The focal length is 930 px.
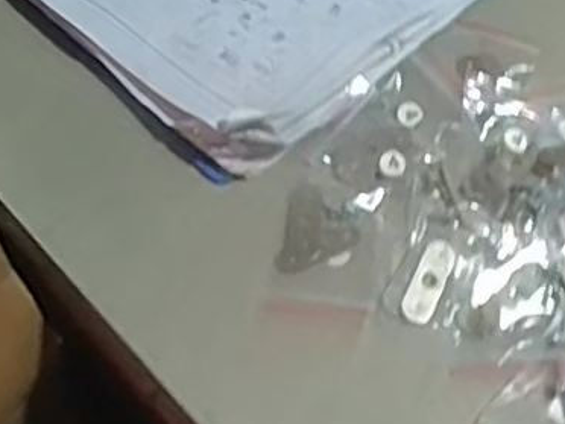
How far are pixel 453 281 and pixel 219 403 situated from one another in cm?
9.1

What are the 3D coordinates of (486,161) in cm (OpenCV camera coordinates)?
(8.0, -1.9, 36.1)

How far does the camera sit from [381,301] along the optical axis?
338 millimetres

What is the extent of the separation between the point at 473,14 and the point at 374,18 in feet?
0.174

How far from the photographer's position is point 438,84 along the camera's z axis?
0.386m

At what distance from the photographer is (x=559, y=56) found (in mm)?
393

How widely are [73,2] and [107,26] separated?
0.021 metres

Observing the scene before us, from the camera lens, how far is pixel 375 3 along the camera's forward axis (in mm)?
389

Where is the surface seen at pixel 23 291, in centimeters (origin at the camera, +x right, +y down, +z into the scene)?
(-9.1, 2.7, 35.9)

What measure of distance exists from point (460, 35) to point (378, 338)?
14.6cm

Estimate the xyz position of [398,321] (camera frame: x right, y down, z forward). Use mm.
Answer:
(41, 39, 334)

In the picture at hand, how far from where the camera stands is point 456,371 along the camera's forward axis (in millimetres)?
323

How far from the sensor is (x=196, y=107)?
0.359 meters

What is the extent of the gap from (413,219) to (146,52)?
0.411ft

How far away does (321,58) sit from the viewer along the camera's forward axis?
368mm

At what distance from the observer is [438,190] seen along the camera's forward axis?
35.6 centimetres

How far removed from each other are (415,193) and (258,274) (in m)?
0.066

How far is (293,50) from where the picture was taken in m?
0.373

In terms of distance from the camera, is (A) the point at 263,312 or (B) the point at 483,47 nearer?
(A) the point at 263,312
